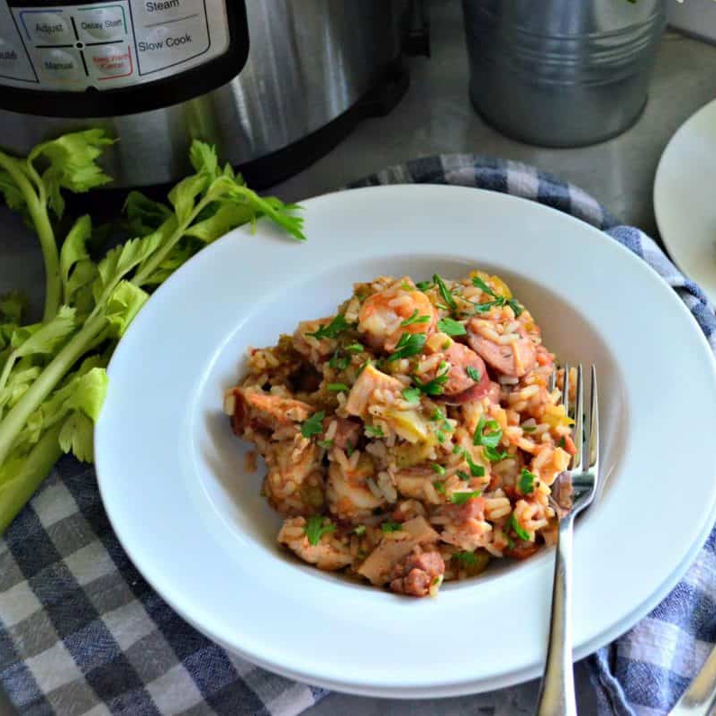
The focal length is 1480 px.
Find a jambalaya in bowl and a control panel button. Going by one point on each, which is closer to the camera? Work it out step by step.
Jambalaya in bowl: pixel (409, 430), depth ≈ 59.5 cm
Control panel button: pixel (170, 42), depth ≈ 66.4 cm
Comparison: 59.5 < 66.4
Closer to the camera: jambalaya in bowl
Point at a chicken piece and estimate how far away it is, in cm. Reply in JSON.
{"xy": [263, 410], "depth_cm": 63.0}
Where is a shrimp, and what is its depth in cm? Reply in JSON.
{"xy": [394, 315], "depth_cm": 62.1}
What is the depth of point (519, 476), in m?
0.612
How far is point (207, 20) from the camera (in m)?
0.668
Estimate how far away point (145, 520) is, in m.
0.595
